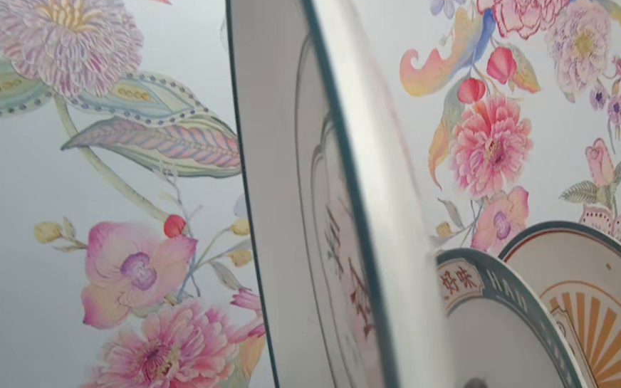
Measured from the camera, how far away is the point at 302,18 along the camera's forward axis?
7.1cm

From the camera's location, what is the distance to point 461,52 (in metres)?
0.55

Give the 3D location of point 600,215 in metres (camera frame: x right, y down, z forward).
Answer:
(0.426, 0.035, 0.635)

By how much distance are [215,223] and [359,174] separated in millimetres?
458

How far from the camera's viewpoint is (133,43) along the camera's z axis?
470 mm

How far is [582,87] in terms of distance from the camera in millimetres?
599

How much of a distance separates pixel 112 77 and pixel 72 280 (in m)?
0.16

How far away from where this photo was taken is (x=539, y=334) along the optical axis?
22.3cm

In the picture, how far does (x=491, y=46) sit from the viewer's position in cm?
55.7

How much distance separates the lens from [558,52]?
0.58 meters

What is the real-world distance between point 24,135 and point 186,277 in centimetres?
16.8

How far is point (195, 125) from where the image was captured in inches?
19.40

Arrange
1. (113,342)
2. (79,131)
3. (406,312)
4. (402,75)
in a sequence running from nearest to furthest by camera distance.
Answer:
(406,312) → (79,131) → (113,342) → (402,75)

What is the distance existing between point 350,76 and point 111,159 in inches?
17.69

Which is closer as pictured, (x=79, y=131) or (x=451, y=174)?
(x=79, y=131)

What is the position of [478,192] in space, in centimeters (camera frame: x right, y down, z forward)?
(21.2, 0.0, 58.2)

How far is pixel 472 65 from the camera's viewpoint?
1.822 feet

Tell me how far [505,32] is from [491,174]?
173mm

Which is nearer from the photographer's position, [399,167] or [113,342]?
[399,167]

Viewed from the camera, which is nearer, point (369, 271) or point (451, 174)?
point (369, 271)

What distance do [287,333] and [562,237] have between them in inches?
7.36

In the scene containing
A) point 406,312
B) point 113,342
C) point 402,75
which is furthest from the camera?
point 402,75

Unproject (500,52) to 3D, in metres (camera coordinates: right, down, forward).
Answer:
(0.239, -0.168, 0.562)
